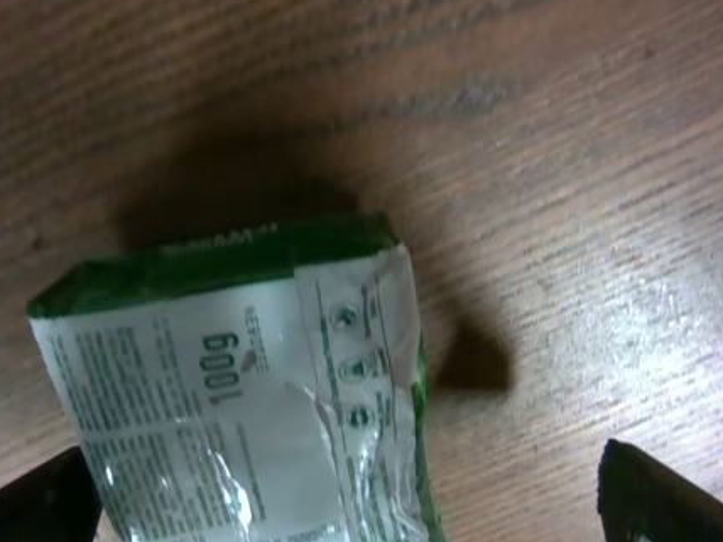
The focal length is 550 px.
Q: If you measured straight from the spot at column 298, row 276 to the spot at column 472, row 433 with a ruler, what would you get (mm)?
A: About 66 mm.
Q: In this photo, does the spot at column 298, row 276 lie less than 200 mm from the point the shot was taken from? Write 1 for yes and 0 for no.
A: 1
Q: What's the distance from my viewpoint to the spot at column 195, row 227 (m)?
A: 0.100 m or so.
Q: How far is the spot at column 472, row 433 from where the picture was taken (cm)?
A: Looks like 11.9 cm.
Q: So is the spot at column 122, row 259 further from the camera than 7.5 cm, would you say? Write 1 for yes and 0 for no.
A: 1
